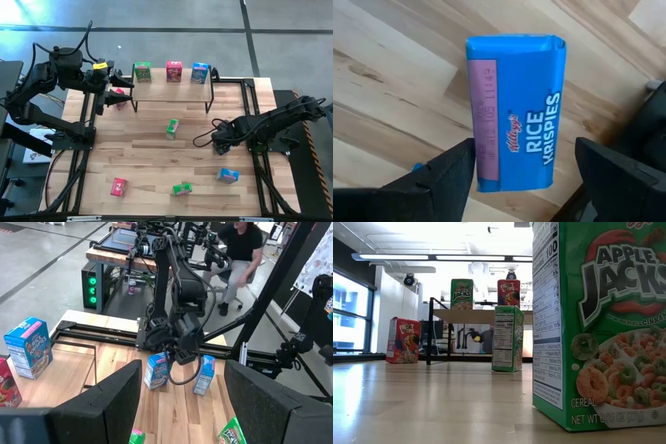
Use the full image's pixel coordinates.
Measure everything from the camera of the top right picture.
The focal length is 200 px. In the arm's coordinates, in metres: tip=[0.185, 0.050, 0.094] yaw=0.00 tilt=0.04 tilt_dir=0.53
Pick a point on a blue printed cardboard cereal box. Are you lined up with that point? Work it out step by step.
Blue printed cardboard cereal box: at (514, 111)
Where the gripper would land: (527, 145)
Gap right in the picture ≈ -0.009 m
Gap up in the picture ≈ 0.027 m
Picture right, in the arm's axes = (cos(yaw), sin(yaw)) = (cos(0.00), sin(0.00)) = (1.000, 0.000)
Picture up, in the arm's axes = (-sin(yaw), cos(yaw)) = (0.000, 1.000)
Move = gap right · picture right + gap up · picture up = -0.009 · (1.000, 0.000) + 0.027 · (0.000, 1.000) = (-0.009, 0.027) m
Goal = tip + move = (0.185, 0.050) + (-0.009, 0.027) = (0.176, 0.077) m
Distance to move = √((-0.009)² + 0.027²) = 0.028 m
Lined up (within 0.02 m)? 0.028 ≥ 0.02, so no
